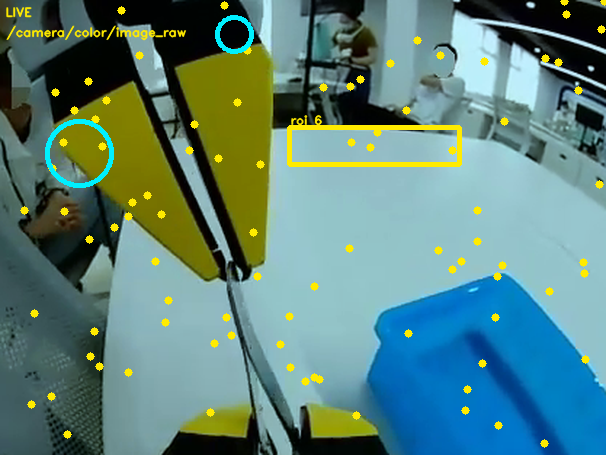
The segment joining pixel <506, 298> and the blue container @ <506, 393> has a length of 66 millimetres.
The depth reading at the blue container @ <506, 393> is 152 millimetres.
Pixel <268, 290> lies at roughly 231 millimetres from the camera.
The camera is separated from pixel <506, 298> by 176 millimetres.
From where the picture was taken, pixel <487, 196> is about 451 millimetres away.
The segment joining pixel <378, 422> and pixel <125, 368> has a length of 157 millimetres.
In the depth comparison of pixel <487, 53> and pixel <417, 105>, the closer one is pixel <417, 105>.
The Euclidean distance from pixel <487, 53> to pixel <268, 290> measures 5975 millimetres.
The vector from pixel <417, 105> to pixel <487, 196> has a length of 1826 millimetres.
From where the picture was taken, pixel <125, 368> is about 154 millimetres away.
